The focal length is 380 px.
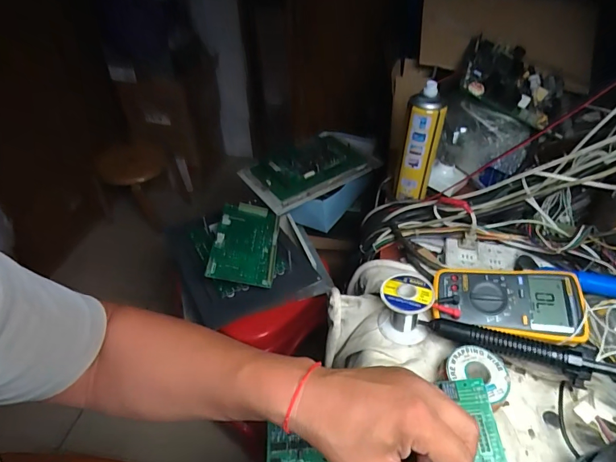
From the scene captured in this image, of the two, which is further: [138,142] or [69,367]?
[138,142]

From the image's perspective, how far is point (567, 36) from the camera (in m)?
0.79

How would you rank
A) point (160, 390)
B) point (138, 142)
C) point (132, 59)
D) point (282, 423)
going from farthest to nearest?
point (138, 142)
point (132, 59)
point (160, 390)
point (282, 423)

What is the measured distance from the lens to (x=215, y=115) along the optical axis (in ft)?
5.00

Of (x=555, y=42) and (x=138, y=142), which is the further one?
(x=138, y=142)

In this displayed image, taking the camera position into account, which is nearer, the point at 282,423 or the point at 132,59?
the point at 282,423

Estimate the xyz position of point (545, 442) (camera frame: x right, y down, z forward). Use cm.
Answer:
(25.1, 22.4, 38.9)

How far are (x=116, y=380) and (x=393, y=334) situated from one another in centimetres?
31.5

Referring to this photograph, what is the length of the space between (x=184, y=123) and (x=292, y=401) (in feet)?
4.57

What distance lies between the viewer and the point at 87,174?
4.764 ft

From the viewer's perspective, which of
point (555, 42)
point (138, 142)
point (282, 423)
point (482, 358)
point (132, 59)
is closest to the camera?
point (282, 423)

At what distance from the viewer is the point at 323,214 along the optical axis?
87.6 centimetres

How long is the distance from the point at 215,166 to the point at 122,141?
35.0 cm

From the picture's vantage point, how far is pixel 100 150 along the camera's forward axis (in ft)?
4.85

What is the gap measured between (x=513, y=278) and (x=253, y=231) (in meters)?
0.47

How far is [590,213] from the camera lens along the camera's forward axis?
2.172ft

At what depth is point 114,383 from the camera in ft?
1.09

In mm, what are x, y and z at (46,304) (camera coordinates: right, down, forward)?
(-195, 55, 297)

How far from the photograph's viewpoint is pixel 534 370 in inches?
17.06

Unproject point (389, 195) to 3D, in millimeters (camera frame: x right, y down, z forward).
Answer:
(161, -70, 742)

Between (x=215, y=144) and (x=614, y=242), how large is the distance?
1377mm

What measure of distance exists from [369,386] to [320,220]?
2.045 ft

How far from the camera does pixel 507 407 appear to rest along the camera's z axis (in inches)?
16.39
